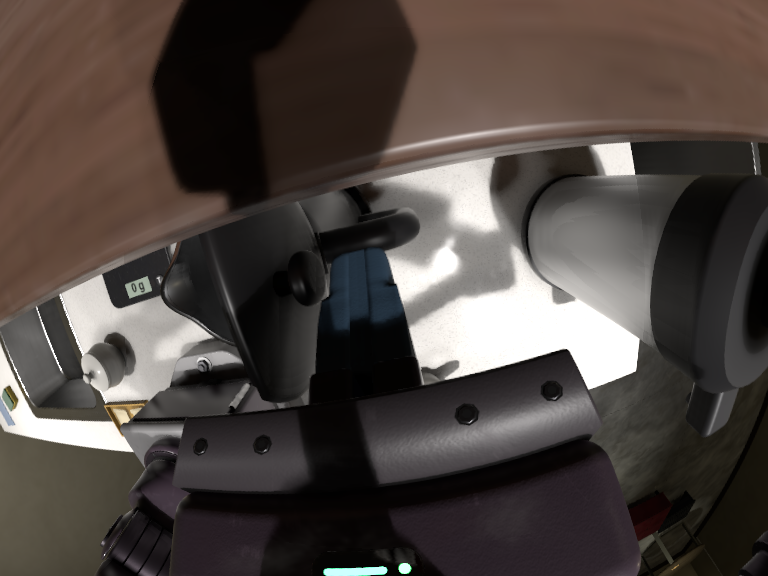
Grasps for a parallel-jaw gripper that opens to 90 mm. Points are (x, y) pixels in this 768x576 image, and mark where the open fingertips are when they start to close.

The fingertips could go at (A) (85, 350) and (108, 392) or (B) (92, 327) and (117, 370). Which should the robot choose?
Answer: A

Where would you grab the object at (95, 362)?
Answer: [[85, 349], [111, 391]]

